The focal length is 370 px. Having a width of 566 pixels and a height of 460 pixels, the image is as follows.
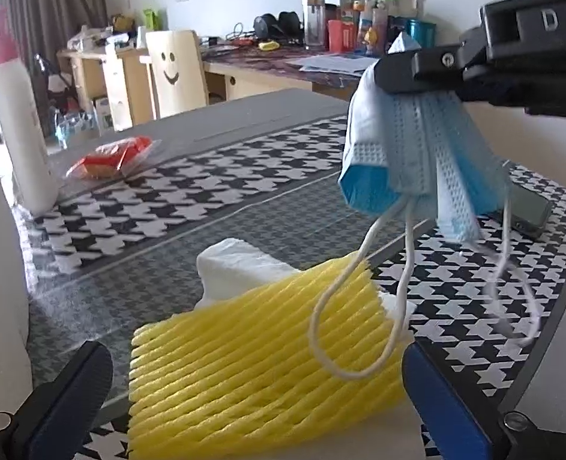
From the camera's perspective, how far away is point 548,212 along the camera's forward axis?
0.277 metres

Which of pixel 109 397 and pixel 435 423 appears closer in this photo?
pixel 435 423

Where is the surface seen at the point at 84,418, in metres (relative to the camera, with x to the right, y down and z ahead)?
(-0.052, 0.051, 0.079)

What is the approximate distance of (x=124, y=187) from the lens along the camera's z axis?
0.328 m

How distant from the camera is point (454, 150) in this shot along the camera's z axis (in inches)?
5.48

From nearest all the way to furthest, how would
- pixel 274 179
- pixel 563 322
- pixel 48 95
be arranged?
pixel 563 322, pixel 274 179, pixel 48 95

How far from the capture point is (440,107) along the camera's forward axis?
0.140 metres

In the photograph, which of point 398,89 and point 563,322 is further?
point 563,322

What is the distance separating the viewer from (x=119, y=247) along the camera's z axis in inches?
9.94

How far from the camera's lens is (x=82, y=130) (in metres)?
2.188

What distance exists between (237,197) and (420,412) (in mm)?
243

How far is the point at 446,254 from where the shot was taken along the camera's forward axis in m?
0.247

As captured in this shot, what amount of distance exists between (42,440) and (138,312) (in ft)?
0.478

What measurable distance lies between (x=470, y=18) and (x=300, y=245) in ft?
3.450

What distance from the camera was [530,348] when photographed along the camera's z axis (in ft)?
0.574

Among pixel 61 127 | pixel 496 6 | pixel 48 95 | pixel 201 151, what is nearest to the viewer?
pixel 496 6

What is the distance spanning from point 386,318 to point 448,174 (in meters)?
0.063

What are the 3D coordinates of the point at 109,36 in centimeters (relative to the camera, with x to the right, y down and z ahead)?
(-127.3, -147.1, 228.4)

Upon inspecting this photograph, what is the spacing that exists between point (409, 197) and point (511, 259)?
0.549ft

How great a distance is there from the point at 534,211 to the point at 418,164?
0.223 metres

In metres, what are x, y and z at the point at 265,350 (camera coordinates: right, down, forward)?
(-0.006, 0.046, 0.138)

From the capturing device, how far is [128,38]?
1622mm

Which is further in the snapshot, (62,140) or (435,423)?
(62,140)
